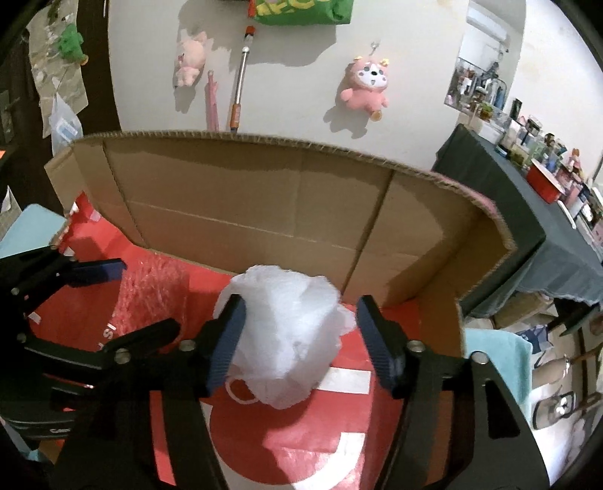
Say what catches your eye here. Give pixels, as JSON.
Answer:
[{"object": "white mesh puff", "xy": [290, 331]}, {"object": "dark-clothed table", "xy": [527, 211]}]

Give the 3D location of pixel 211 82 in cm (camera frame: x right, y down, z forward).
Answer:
(-37.8, -67.9, 78.3)

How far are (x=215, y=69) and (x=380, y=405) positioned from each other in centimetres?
116.5

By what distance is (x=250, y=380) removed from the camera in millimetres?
120

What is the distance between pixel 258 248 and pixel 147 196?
0.340 feet

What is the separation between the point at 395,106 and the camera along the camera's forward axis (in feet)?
2.529

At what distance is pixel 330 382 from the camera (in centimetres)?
15.7

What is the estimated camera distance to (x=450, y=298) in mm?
132

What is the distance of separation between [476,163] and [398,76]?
0.441 m

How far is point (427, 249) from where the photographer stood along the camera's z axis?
0.139 metres

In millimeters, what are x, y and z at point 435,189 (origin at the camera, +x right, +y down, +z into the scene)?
(73, -27, 107)

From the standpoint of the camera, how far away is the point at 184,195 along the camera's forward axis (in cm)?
15.0

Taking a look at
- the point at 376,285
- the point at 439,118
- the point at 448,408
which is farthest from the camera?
the point at 439,118

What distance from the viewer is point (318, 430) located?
0.426ft

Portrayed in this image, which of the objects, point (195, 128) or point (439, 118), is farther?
point (195, 128)

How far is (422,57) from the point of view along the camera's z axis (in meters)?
0.583

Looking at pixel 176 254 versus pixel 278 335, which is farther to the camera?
pixel 176 254

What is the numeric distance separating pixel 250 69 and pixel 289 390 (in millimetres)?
1048
